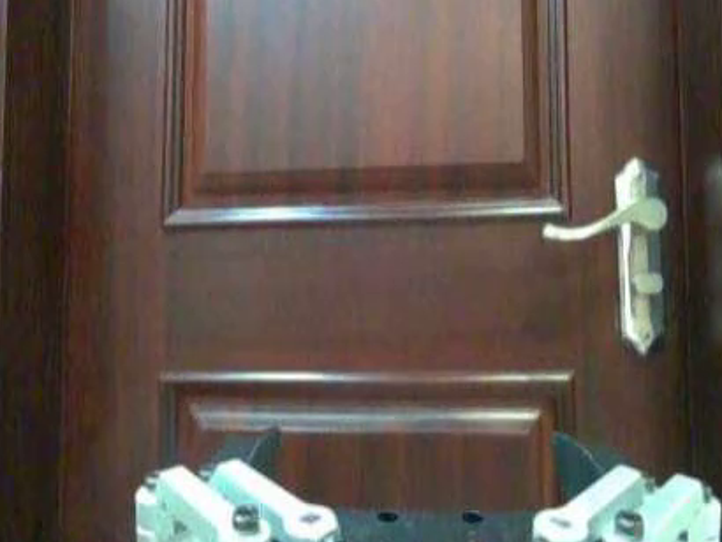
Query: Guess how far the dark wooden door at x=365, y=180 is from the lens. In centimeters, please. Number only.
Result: 61.5
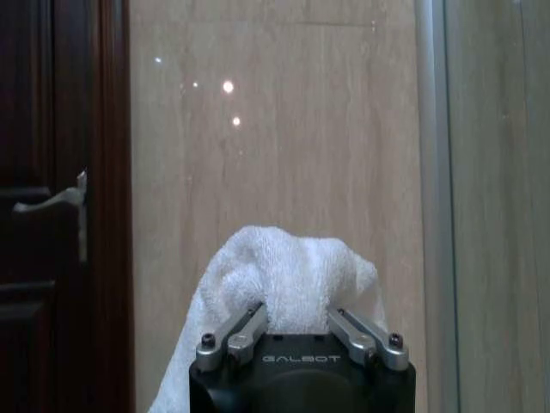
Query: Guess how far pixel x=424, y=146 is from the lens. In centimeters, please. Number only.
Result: 42.0
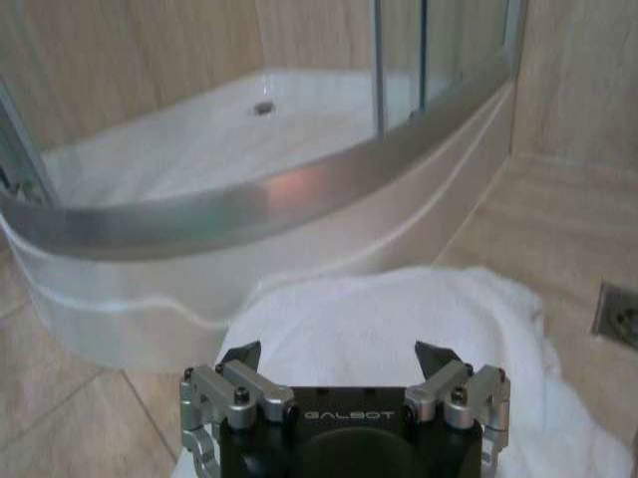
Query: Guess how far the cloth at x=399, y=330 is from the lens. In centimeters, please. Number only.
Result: 32.8
